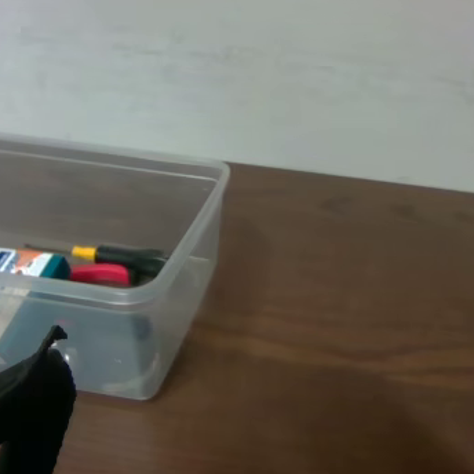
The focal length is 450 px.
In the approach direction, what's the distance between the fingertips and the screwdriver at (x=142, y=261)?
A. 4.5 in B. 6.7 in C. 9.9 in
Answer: C
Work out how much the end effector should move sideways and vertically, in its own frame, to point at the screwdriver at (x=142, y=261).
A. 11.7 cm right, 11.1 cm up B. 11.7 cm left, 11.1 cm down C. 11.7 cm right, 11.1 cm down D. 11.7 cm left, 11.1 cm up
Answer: B
